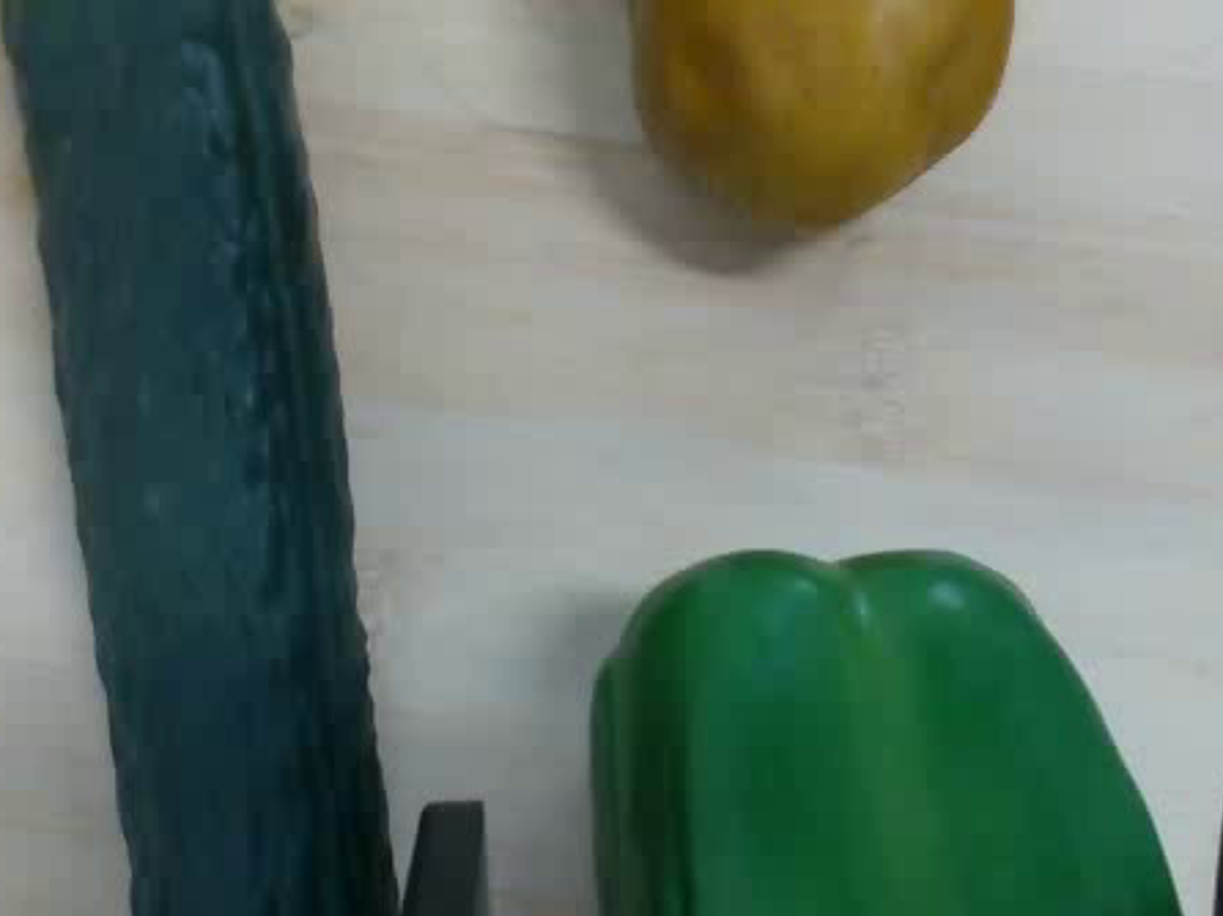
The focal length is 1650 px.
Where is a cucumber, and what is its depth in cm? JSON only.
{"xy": [207, 525], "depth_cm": 21.5}
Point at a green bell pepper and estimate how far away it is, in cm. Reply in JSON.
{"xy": [892, 826], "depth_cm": 18.7}
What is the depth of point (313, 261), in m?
0.23
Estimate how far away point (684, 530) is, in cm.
25.5
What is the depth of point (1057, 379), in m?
0.26
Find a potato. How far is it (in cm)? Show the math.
Pixel: (821, 94)
Opposite edges: (643, 116), (983, 116)
Apparent size = 983 − 643 = 340 px
Real size ≈ 4.8 cm
Depth = focal length × real size ÷ apparent size = 1650 × 4.8 ÷ 340 = 23.3 cm
